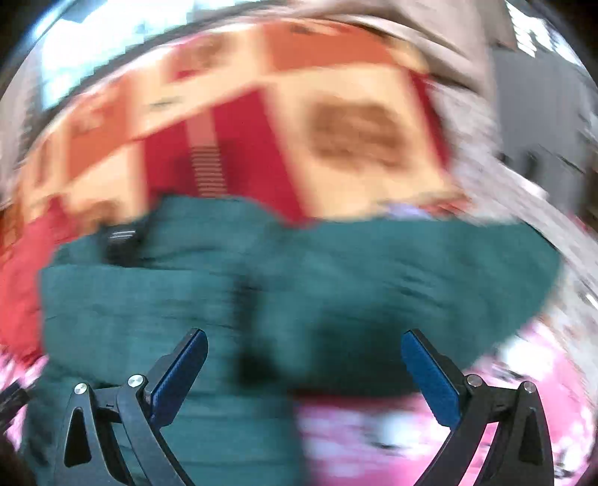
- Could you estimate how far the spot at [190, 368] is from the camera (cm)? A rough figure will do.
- Around 9 cm.
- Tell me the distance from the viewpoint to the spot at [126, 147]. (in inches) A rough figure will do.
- Around 11 in.
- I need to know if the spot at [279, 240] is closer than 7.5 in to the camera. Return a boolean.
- False
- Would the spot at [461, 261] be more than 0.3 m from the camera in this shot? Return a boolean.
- False
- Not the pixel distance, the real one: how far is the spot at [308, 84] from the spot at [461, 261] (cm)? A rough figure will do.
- Around 34 cm.
